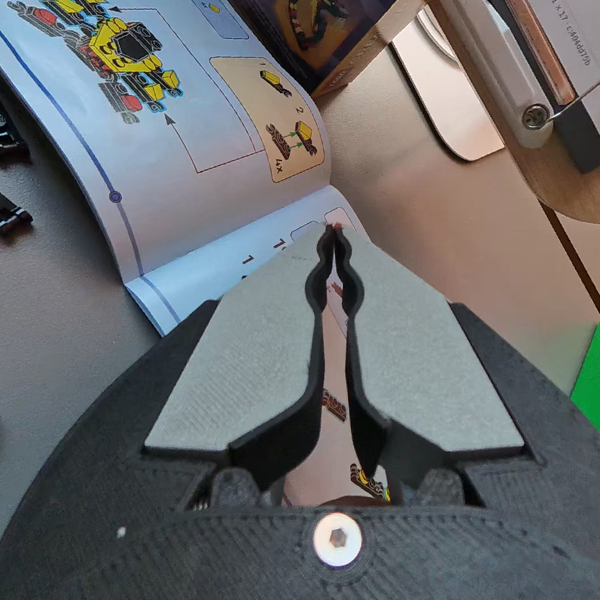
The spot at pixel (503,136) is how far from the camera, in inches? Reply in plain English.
The camera is separated from the spot at pixel (503,136) by 7.6 in.
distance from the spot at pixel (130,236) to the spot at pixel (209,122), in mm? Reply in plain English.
A straight line from the spot at pixel (130,236) to the spot at pixel (209,122) would be 49 mm long.
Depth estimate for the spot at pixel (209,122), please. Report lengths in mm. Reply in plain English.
The distance between the lens and the spot at pixel (209,122) is 137 mm.
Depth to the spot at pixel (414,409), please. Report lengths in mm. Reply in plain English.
Along the camera's viewing axis, the spot at pixel (414,409) is 71 mm out.
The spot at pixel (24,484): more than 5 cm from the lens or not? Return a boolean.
True
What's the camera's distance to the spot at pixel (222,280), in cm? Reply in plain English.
Relative to the camera, the spot at pixel (222,280) sits at a depth of 14.2 cm.
